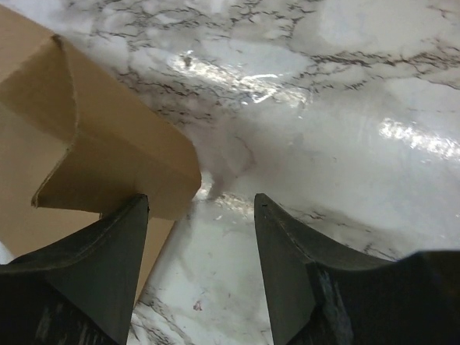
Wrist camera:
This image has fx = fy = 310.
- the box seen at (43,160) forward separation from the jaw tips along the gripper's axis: 105 millimetres
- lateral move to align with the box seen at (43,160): Left: 153 millimetres
